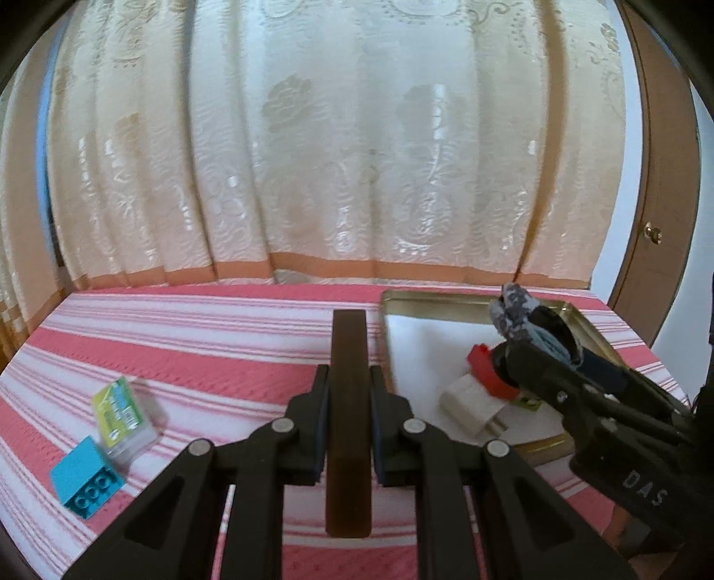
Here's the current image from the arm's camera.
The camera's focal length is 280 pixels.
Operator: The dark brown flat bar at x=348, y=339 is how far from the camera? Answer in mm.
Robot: 119
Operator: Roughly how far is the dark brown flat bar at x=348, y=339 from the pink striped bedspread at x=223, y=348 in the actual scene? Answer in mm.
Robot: 215
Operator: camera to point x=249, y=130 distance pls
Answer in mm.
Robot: 310
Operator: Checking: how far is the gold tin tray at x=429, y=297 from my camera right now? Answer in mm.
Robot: 308
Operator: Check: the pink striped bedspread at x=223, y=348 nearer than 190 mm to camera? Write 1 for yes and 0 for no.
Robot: 0
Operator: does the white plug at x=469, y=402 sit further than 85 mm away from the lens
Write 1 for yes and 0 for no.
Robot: 1
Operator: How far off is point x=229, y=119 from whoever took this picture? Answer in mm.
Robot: 257
